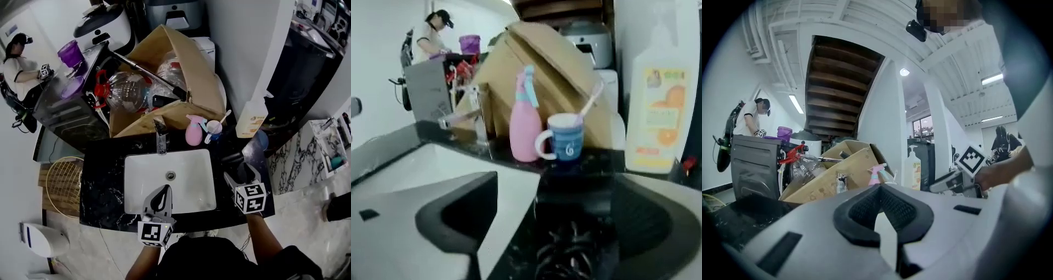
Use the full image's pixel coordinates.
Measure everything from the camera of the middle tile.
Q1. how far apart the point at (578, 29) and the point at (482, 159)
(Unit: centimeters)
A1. 123.2 cm

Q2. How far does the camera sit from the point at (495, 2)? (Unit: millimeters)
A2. It's 2581 mm away.

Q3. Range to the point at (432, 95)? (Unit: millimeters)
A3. Depth: 771 mm.

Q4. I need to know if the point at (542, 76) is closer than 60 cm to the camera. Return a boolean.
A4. True

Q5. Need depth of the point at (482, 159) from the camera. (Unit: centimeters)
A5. 38.7 cm from the camera.

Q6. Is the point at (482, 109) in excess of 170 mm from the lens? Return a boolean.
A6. True

